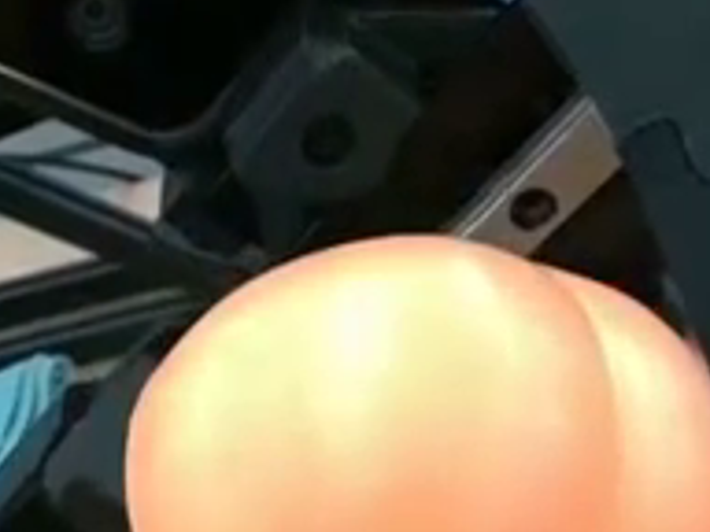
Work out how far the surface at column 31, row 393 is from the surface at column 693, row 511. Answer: approx. 0.522 m
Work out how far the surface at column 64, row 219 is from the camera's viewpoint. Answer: approx. 0.594 m
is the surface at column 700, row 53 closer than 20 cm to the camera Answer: yes
